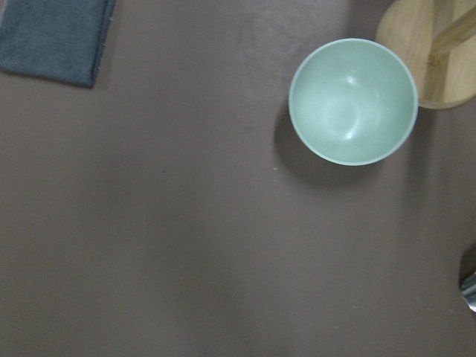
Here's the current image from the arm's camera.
* **the pale green bowl at pixel 354,94 - width:** 135 millimeters.
* **the pale green bowl at pixel 354,94 depth:** 405 millimeters.
